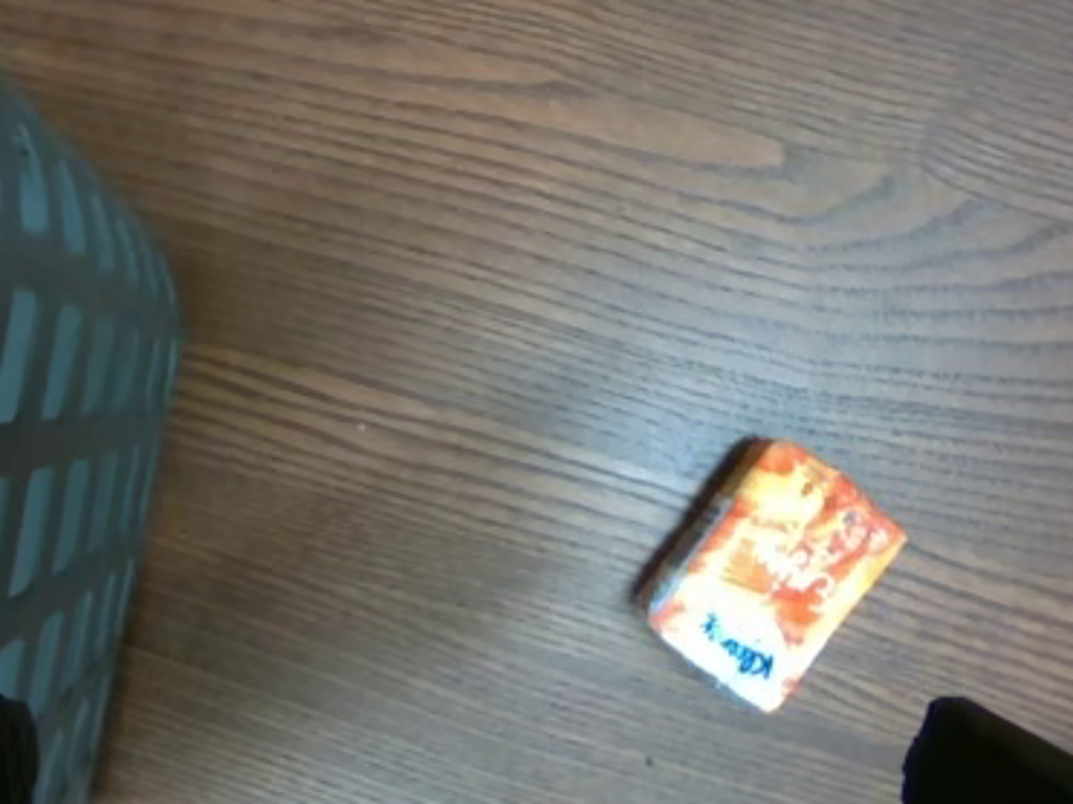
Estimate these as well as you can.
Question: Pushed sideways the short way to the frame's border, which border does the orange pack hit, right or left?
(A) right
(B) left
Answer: (A) right

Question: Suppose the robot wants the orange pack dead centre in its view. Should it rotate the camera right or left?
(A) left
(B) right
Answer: (B) right

